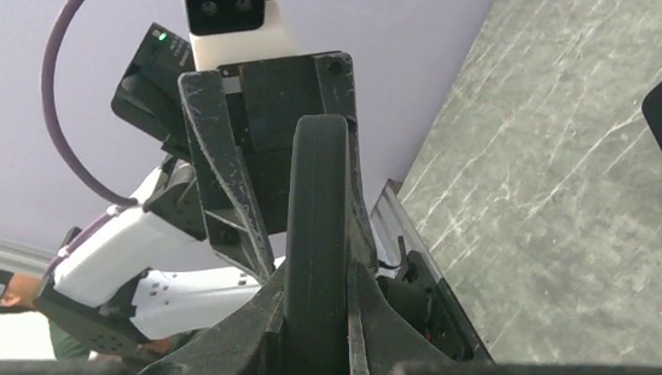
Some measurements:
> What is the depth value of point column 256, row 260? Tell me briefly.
The camera is 26.5 cm from point column 256, row 260.
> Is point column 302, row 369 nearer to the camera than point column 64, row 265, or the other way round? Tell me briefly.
Closer: point column 302, row 369
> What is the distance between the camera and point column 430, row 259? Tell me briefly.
It's roughly 62.6 cm from the lens.
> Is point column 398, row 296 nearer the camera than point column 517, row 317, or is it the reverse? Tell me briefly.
Point column 517, row 317, it seems.
